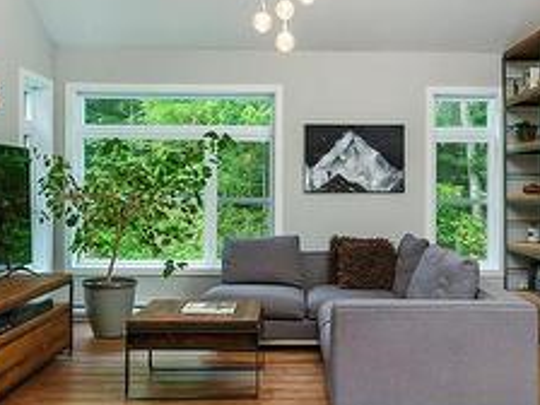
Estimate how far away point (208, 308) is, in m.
4.285
